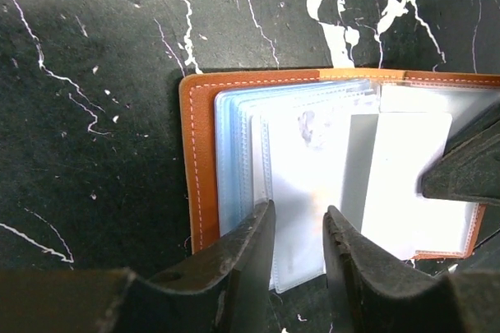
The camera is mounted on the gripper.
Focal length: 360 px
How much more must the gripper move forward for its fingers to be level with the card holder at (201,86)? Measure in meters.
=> 0.023 metres or so.
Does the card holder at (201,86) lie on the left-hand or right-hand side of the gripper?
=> Pretty sure it's left.
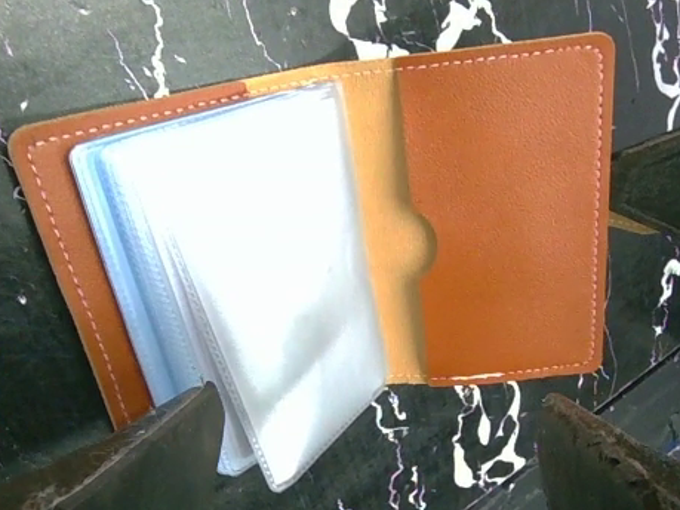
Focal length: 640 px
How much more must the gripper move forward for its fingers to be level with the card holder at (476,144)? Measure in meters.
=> 0.068 metres or so.
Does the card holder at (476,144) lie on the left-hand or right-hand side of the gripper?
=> Pretty sure it's right.
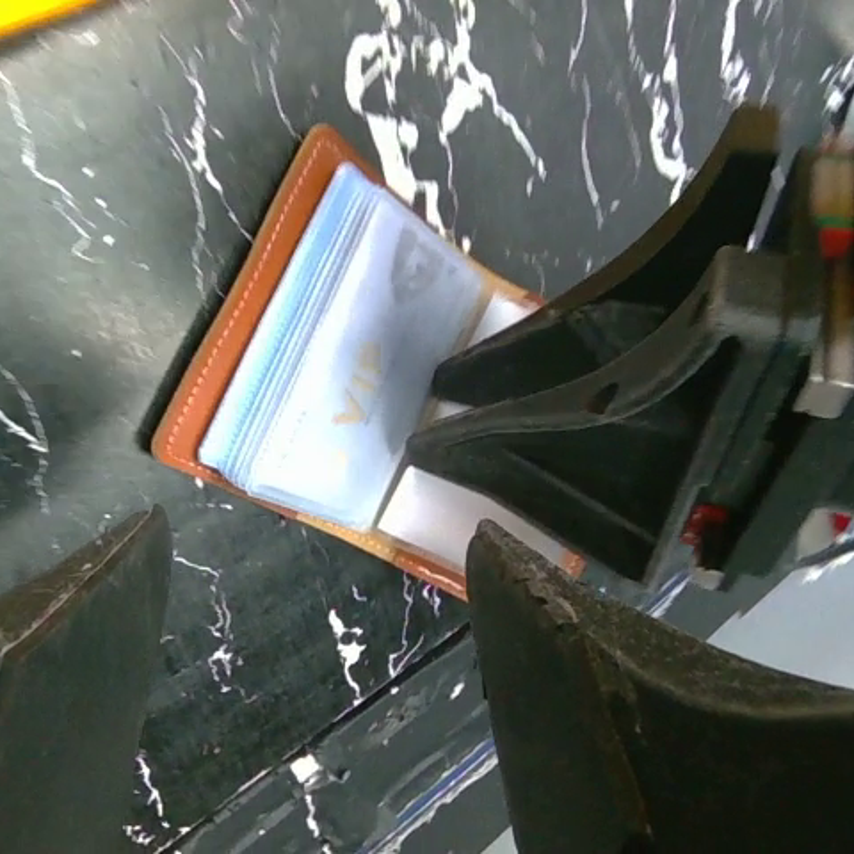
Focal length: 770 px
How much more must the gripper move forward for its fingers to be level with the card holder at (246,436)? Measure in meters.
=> 0.056 metres or so.
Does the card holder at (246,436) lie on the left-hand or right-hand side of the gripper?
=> Pretty sure it's left.
